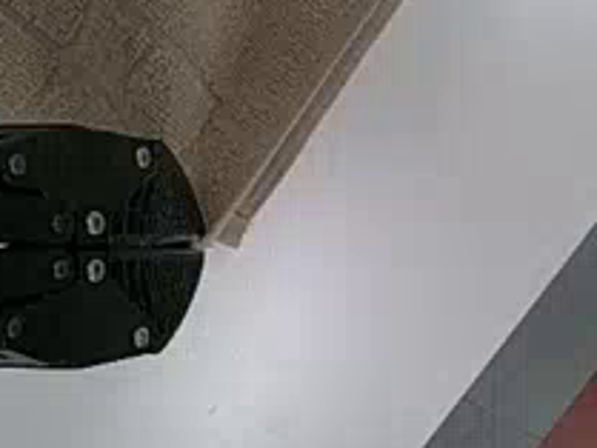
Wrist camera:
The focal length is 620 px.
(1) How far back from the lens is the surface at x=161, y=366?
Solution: 0.322 meters
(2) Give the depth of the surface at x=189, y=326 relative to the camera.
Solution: 0.320 meters
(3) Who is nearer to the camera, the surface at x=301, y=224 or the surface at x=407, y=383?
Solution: the surface at x=301, y=224
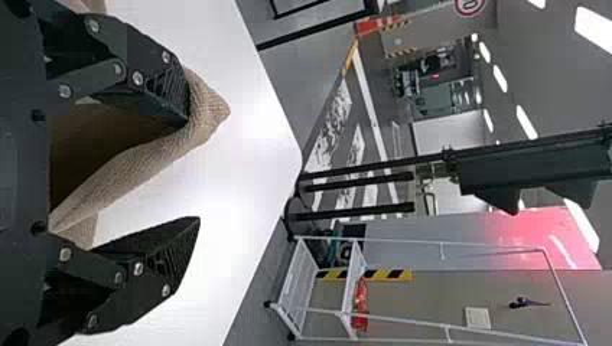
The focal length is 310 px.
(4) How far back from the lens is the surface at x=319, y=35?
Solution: 3.592 meters
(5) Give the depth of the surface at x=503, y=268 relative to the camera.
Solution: 2.009 meters
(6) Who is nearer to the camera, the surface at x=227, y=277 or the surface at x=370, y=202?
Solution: the surface at x=227, y=277
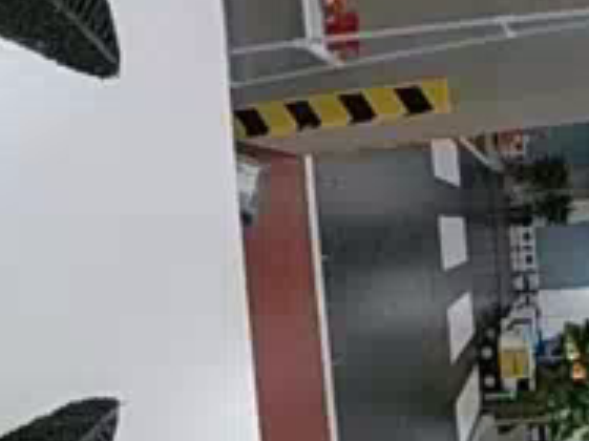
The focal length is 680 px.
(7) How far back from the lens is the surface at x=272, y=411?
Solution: 2.612 meters
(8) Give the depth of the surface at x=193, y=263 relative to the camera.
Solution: 0.558 meters
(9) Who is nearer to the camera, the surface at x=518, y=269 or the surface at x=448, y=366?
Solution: the surface at x=448, y=366
